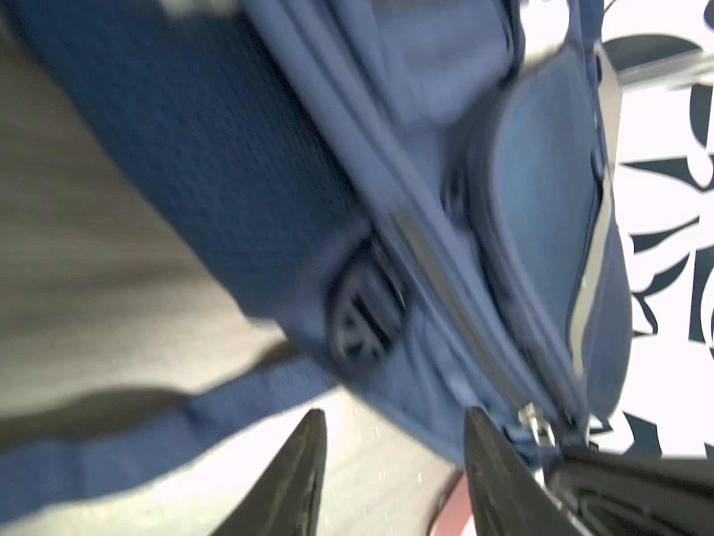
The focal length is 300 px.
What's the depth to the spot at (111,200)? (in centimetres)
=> 11.3 cm
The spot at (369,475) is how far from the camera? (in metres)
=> 0.203 m
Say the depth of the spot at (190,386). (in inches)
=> 5.3 in
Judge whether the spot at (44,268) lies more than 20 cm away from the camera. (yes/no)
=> no
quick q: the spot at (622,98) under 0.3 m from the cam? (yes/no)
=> no
